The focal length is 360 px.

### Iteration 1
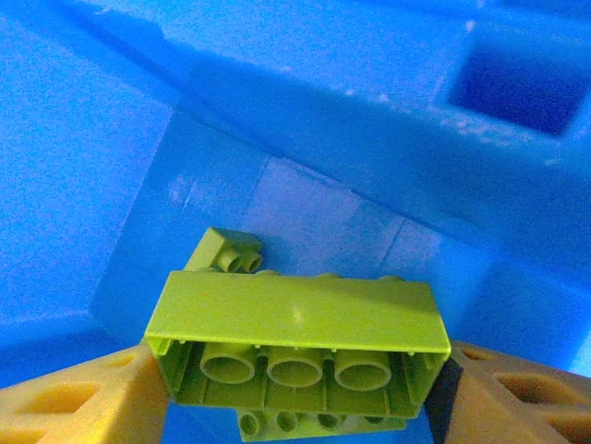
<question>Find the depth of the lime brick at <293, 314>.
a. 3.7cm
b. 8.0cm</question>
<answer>b.</answer>
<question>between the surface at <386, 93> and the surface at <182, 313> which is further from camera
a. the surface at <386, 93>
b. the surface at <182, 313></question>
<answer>b.</answer>
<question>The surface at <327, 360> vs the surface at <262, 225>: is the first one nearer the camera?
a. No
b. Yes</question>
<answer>b.</answer>
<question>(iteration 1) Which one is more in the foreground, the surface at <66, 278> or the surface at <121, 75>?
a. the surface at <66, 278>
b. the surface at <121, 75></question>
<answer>b.</answer>

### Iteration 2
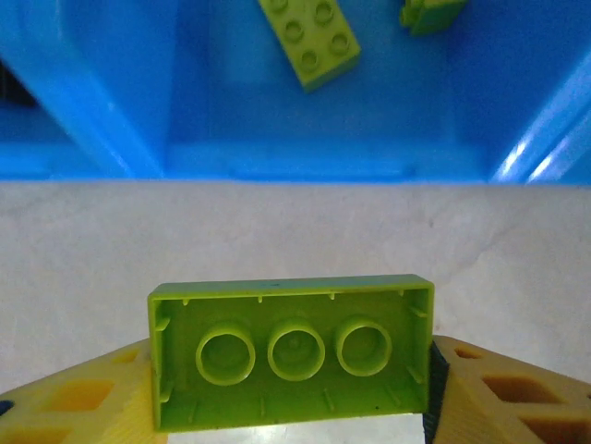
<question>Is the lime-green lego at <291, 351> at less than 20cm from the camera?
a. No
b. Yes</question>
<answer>b.</answer>
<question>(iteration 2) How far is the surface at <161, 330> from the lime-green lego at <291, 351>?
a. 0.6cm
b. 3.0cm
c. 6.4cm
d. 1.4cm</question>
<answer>b.</answer>
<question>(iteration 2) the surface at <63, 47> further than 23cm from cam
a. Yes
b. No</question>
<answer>b.</answer>

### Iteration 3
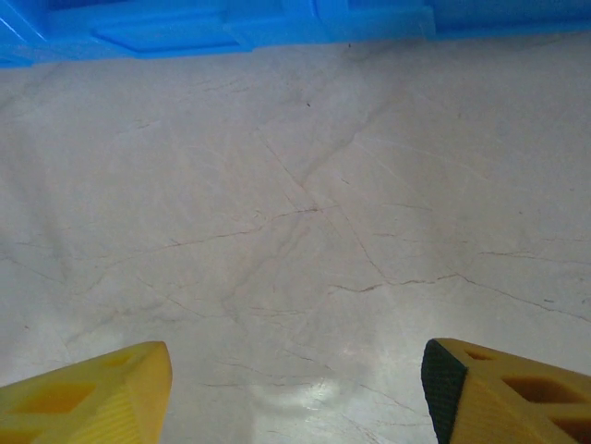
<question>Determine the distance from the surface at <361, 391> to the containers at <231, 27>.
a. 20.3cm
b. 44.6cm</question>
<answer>a.</answer>
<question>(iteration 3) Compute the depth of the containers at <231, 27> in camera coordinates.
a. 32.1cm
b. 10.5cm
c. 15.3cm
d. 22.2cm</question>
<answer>c.</answer>
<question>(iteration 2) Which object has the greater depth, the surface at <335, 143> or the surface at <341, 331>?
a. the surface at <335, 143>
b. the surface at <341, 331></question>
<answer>a.</answer>
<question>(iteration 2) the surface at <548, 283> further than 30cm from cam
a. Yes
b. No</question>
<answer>b.</answer>
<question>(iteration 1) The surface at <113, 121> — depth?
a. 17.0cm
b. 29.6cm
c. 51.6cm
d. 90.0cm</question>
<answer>a.</answer>
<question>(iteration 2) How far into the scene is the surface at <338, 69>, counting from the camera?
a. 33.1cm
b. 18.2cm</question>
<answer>b.</answer>
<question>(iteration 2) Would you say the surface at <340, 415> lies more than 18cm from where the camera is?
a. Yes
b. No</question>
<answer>b.</answer>
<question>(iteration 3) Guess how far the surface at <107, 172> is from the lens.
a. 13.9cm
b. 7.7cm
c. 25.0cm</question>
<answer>c.</answer>
